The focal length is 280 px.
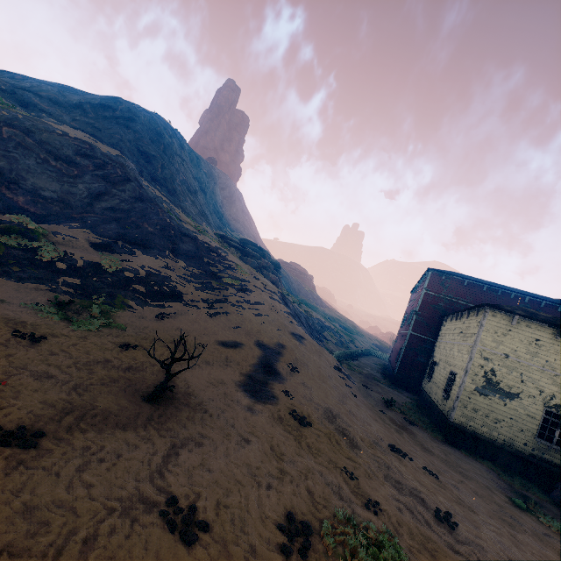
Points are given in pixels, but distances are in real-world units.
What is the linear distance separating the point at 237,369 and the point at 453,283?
22283mm

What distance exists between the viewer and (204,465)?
5719mm

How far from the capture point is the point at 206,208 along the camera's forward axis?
4838cm

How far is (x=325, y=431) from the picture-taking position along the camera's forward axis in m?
9.38

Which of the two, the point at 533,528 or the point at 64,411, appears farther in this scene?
the point at 533,528

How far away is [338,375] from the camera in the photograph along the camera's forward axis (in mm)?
16125

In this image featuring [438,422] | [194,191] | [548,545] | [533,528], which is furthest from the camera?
[194,191]

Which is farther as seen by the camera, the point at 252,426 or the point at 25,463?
the point at 252,426

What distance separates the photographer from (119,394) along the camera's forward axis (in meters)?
7.12

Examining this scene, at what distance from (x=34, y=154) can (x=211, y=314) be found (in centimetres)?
1749

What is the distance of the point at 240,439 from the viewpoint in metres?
7.11

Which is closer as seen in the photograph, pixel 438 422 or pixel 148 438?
pixel 148 438

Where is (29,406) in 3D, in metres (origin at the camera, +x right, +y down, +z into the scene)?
(-4.94, 2.47, 5.52)

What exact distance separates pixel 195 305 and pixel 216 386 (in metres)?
7.96

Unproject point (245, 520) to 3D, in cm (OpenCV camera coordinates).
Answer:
(-59, 407, 476)

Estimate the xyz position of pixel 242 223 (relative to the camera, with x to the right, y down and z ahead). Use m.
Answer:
(-10.42, -15.70, 76.69)

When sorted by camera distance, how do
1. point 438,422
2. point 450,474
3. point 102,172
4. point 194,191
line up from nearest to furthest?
point 450,474 < point 438,422 < point 102,172 < point 194,191

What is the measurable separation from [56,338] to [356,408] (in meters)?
11.9

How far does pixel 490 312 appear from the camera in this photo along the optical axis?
14.3 meters

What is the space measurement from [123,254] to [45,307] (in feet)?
25.2

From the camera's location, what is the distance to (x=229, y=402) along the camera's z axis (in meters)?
8.90

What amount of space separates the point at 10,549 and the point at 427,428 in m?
16.4

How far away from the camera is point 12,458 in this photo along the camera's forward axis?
427 cm
